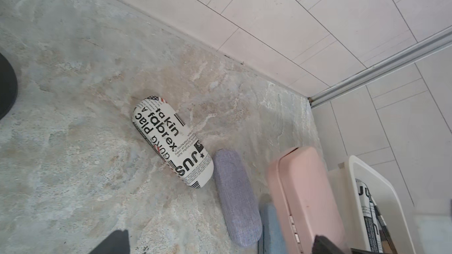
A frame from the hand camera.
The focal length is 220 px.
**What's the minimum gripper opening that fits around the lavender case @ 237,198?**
The lavender case @ 237,198: about 6.1cm.

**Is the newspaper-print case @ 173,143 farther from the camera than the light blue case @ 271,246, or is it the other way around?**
The light blue case, it's more distant.

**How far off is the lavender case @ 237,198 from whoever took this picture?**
Looks like 37.6cm.

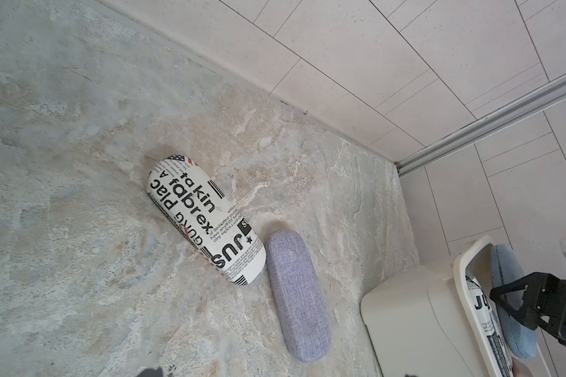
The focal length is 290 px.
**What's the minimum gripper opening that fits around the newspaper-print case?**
The newspaper-print case: about 6.2cm.

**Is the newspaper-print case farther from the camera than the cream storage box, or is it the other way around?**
The cream storage box, it's more distant.

